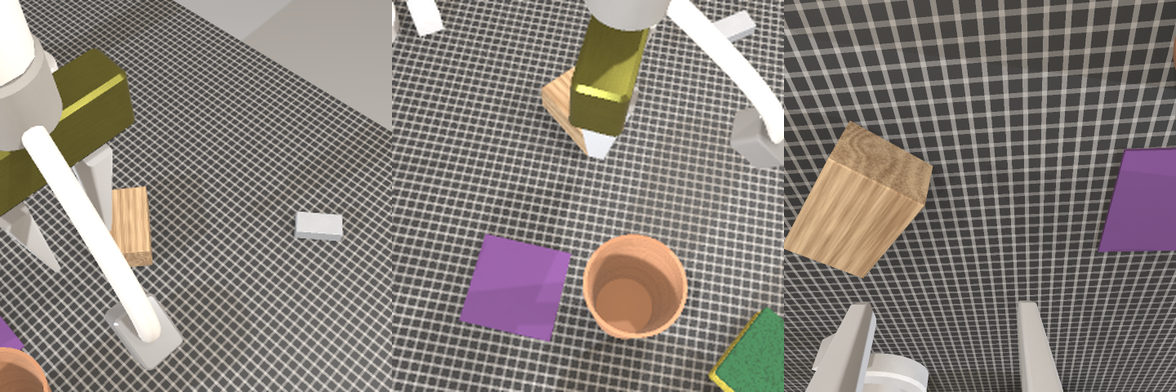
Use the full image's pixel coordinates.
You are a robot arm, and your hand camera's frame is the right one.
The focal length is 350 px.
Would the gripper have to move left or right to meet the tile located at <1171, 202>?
right
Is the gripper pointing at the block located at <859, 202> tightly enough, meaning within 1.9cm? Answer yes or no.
no
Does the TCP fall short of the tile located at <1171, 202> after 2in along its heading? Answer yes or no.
yes
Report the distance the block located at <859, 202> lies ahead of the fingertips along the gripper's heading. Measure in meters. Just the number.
0.063
